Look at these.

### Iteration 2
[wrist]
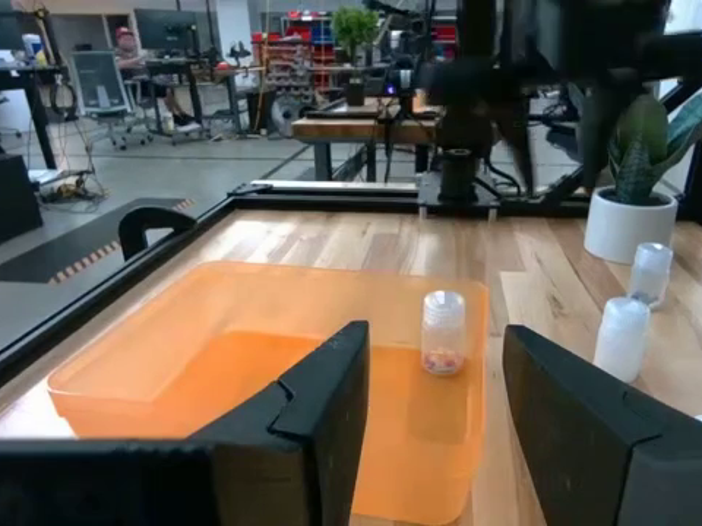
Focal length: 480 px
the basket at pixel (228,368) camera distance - 402 mm
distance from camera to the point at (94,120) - 4598 mm
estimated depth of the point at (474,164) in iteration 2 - 711 mm
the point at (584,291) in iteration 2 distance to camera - 489 mm

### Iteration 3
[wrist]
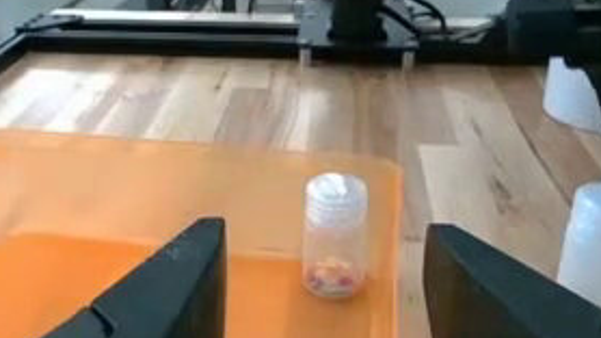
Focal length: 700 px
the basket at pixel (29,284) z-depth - 391 mm
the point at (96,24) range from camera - 805 mm
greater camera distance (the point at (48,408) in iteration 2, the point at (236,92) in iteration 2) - The point at (236,92) in iteration 2

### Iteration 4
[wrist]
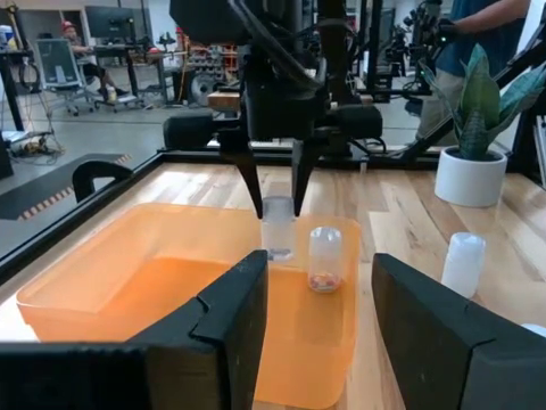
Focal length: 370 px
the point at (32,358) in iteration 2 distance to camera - 426 mm
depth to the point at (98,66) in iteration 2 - 4401 mm

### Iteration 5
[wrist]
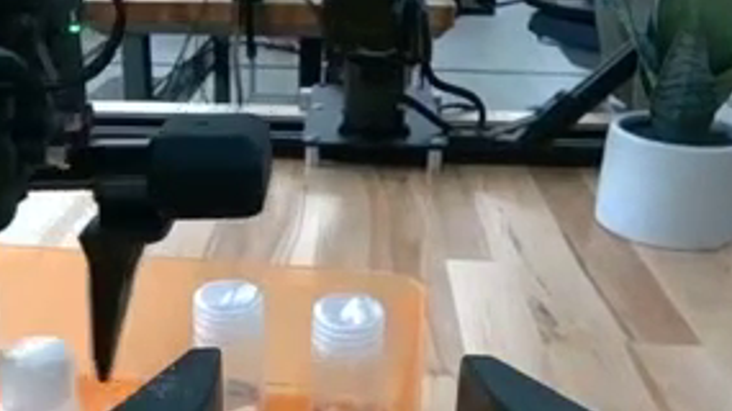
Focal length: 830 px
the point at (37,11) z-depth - 268 mm
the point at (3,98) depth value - 250 mm
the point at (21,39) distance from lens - 263 mm

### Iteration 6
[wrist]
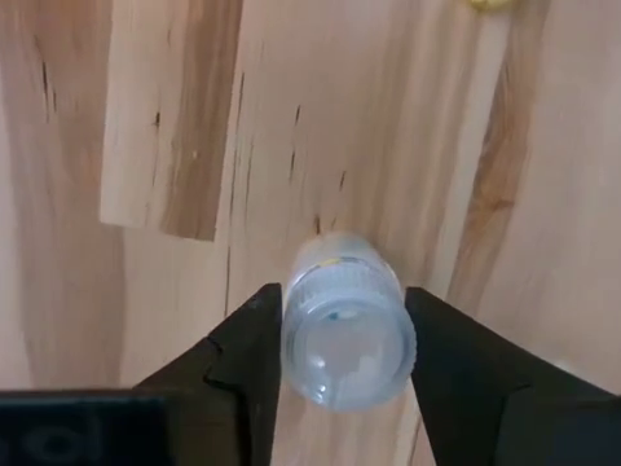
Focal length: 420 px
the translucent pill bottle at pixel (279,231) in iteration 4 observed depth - 368 mm
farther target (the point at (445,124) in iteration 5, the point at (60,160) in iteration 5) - The point at (445,124) in iteration 5
